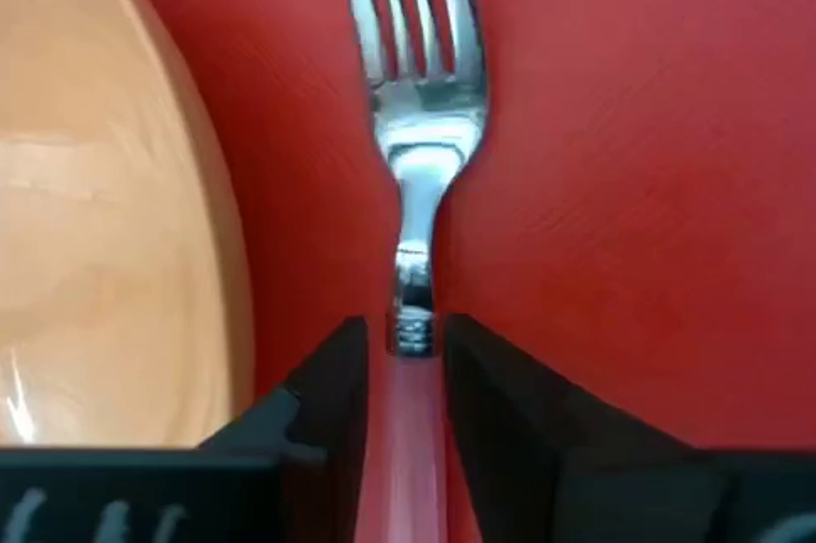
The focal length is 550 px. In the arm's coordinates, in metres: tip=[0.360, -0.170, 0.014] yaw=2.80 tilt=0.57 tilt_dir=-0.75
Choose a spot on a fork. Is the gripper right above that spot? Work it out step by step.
Fork: pixel (410, 122)
Spot straight below the gripper: (412, 329)
Offset right in the image: about -0.001 m
Offset up in the image: about 0.042 m
Image right, in the arm's axes = (cos(yaw), sin(yaw)) = (cos(2.80), sin(2.80)) = (-0.942, 0.335)
Image up, in the arm's axes = (-sin(yaw), cos(yaw)) = (-0.335, -0.942)
Move = offset right * image right + offset up * image up = -0.001 * (-0.942, 0.335) + 0.042 * (-0.335, -0.942) = (-0.013, -0.040) m
Goal = tip + move = (0.360, -0.170) + (-0.013, -0.040) = (0.347, -0.210) m
Length of the move = sqrt((-0.013)^2 + (-0.040)^2) = 0.042 m
Lined up (within 0.02 m)? 0.042 >= 0.02, so no
